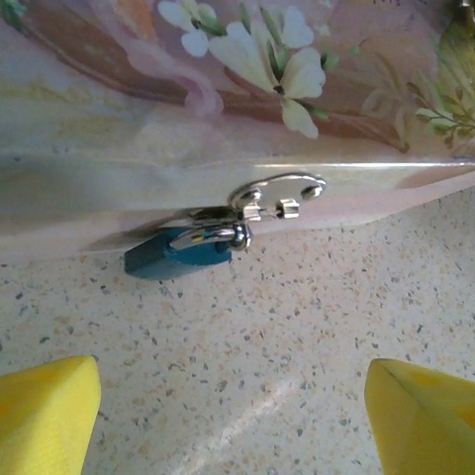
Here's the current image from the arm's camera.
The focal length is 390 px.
Would denying that the small blue padlock at 176,252 is to the left of the silver hasp at 282,193 be a mistake?

yes

Scanning the image right to left, which of the silver hasp at 282,193 or the small blue padlock at 176,252 would the arm reach last?

the small blue padlock

